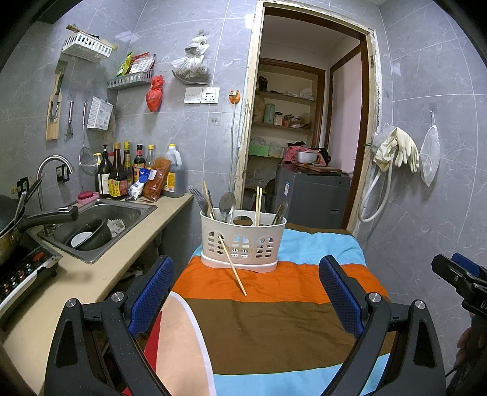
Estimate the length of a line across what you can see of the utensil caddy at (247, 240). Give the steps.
Actual span ≈ 17.4 cm
Opposite edges: (202, 236), (279, 244)
Span in pixels = √((279 − 202)² + (244 − 236)²) = 77 px
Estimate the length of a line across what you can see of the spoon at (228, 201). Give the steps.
Actual span ≈ 5.3 cm
Opposite edges: (221, 213), (233, 194)
Span in pixels = √((233 − 221)² + (213 − 194)²) = 22 px
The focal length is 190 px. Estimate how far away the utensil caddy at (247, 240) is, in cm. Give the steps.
Distance from the camera = focal length × actual span / span in pixels = 190 × 17.4 / 77 = 42.9 cm
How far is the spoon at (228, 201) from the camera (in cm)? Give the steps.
Distance from the camera = focal length × actual span / span in pixels = 190 × 5.3 / 22 = 45.8 cm
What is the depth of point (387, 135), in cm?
69.6
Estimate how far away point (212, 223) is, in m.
0.383
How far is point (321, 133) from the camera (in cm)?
193.2
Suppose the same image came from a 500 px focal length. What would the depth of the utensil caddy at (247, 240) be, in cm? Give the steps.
Distance from the camera = focal length × actual span / span in pixels = 500 × 17.4 / 77 = 113.0 cm
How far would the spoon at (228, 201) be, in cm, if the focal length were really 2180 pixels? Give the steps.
Distance from the camera = focal length × actual span / span in pixels = 2180 × 5.3 / 22 = 525.2 cm
